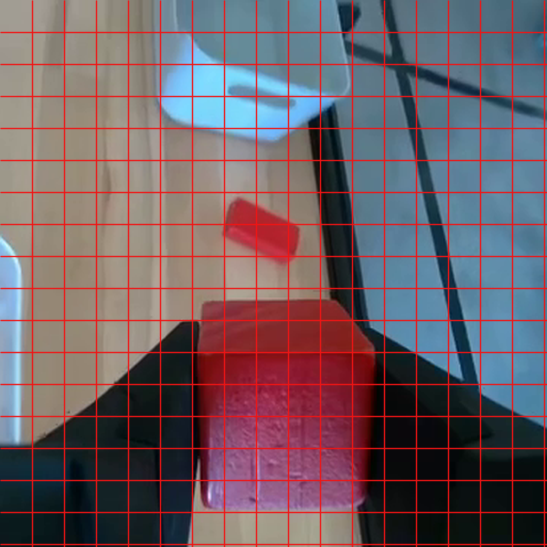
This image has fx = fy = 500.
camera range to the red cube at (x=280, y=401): 8.6 cm.
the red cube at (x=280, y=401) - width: 3.0 cm.
